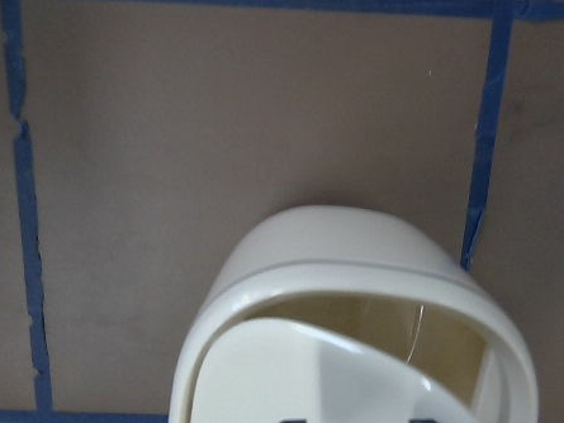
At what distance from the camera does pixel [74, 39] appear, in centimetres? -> The camera is 30.0 centimetres from pixel [74, 39].
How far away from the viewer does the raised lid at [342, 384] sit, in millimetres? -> 168 millimetres, roughly.
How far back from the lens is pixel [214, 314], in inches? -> It's 7.3 inches away.
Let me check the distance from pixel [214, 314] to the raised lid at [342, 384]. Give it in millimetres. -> It's about 46 millimetres.
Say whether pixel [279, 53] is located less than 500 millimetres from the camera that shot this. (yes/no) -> Yes.
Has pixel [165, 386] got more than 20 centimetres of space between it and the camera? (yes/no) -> Yes.
